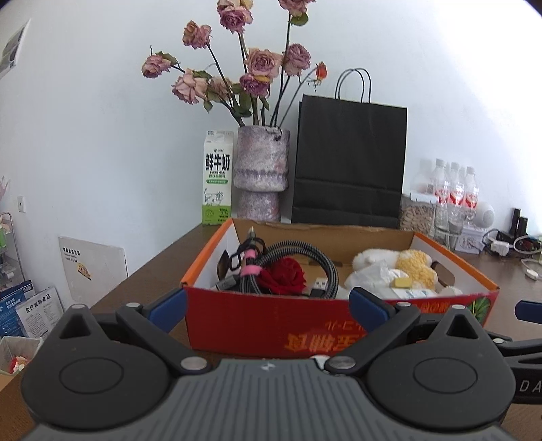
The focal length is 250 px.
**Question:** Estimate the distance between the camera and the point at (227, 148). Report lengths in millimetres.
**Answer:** 576 millimetres

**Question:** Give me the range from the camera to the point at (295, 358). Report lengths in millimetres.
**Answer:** 202 millimetres

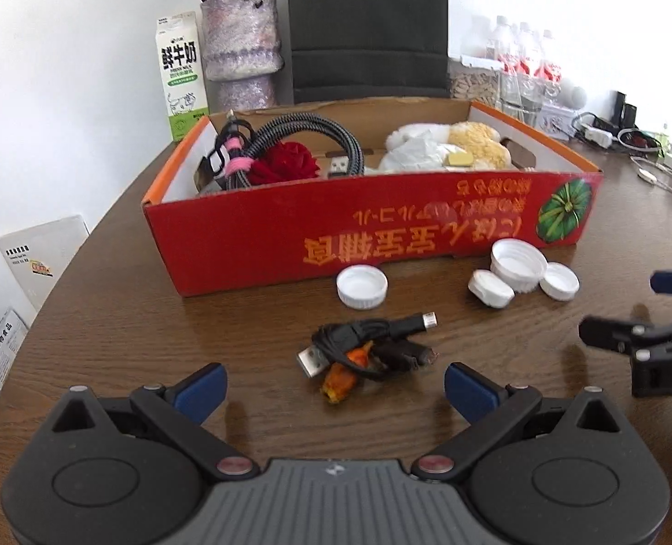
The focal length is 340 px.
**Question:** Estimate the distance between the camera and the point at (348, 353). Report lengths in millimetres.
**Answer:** 157 millimetres

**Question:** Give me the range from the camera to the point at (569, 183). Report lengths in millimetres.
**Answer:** 199 millimetres

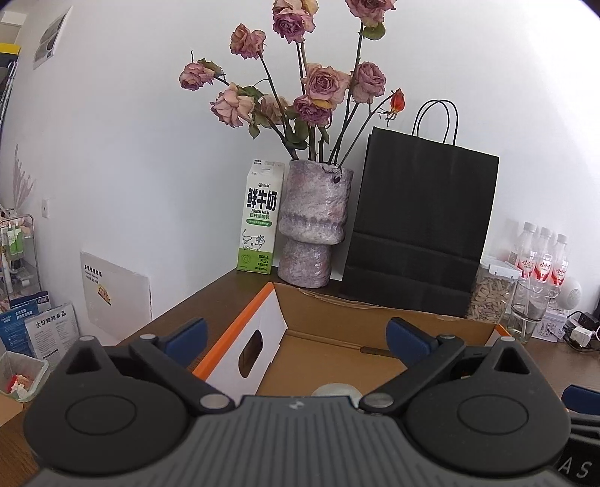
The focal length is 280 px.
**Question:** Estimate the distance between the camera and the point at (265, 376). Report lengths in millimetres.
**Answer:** 280 millimetres

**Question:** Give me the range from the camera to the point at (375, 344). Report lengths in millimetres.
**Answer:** 350 millimetres

